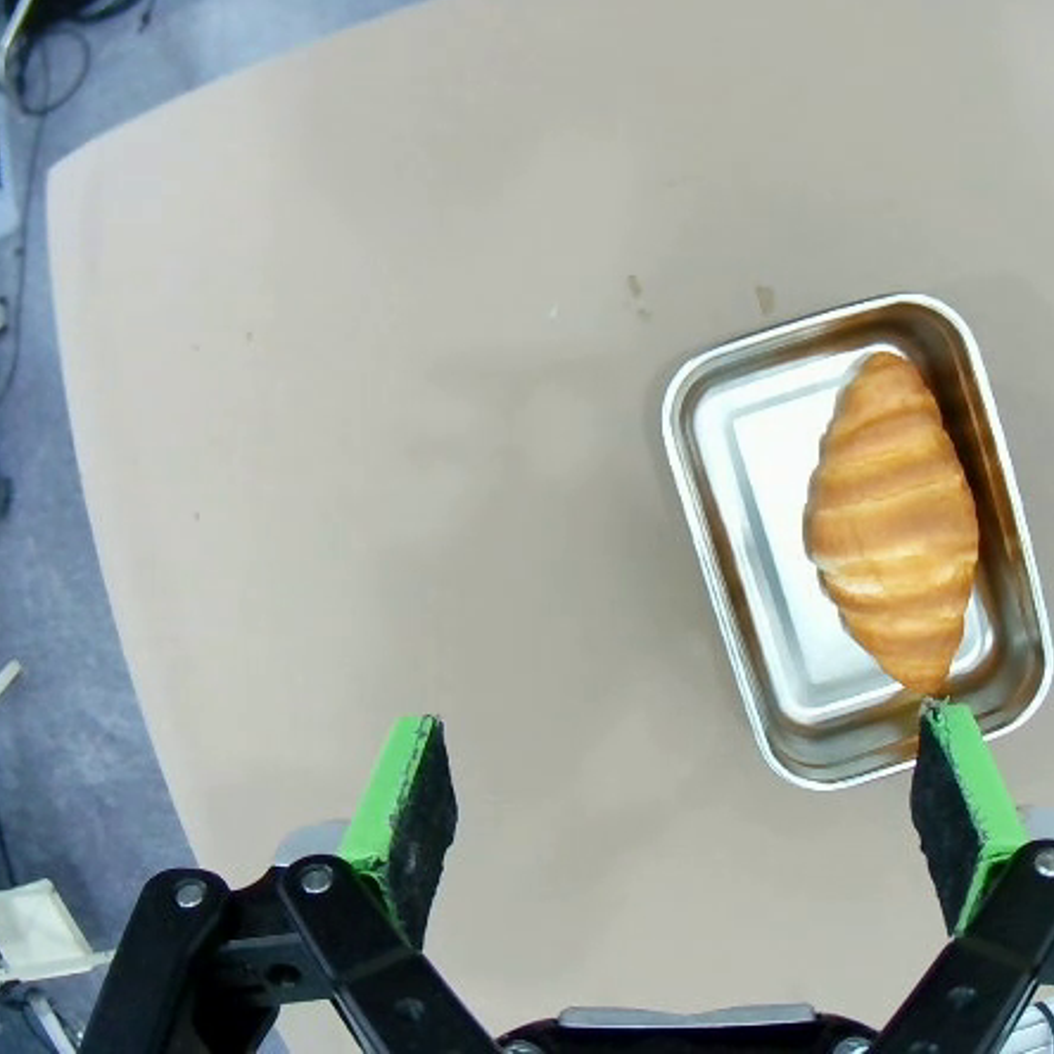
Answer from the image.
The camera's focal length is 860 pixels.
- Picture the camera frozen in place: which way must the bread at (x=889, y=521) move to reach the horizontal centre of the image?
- Left
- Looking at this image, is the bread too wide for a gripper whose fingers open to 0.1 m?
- Nope
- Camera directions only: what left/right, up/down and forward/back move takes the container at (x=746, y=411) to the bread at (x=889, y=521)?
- Right 0.053 m, down 0.046 m and back 0.038 m
